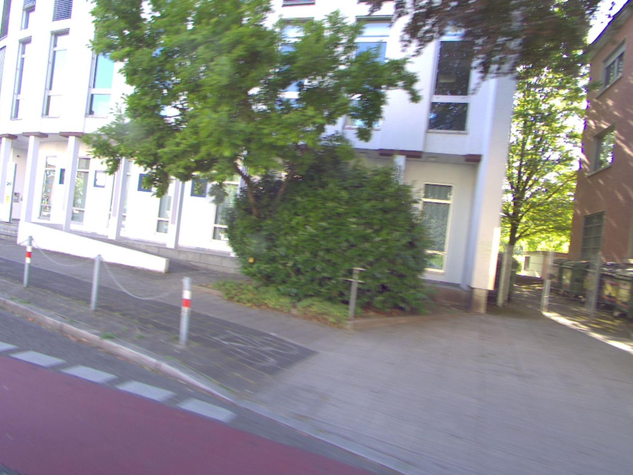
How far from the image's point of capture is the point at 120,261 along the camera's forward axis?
36.9 feet

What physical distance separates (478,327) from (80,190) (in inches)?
628

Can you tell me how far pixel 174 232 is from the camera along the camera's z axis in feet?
42.8

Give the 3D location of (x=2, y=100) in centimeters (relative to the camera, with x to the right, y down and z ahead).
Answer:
(-1362, -572, 1664)

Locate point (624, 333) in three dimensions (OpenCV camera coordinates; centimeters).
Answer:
(731, 220, 946)

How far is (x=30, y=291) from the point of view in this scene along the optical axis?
6681 millimetres

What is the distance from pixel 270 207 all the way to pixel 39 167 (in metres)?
14.6

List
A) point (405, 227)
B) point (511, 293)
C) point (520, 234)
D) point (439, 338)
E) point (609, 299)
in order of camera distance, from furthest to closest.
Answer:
point (520, 234)
point (511, 293)
point (609, 299)
point (405, 227)
point (439, 338)

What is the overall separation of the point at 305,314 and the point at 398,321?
6.26 ft

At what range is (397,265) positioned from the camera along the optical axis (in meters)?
7.60

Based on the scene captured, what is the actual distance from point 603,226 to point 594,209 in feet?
3.76

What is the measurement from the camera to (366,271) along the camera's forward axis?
714 centimetres

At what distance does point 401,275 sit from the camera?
307 inches

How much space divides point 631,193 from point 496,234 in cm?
756

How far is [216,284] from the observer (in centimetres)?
913

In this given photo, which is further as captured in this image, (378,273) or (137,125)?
(137,125)

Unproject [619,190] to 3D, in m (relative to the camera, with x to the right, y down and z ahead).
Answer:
(11.01, -1.61, 14.61)

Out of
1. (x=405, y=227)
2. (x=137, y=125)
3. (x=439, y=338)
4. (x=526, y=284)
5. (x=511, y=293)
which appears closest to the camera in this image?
(x=439, y=338)

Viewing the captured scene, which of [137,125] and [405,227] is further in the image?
[137,125]

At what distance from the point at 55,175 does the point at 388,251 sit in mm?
16089

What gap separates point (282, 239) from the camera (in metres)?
7.54

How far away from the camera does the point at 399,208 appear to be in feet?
24.3
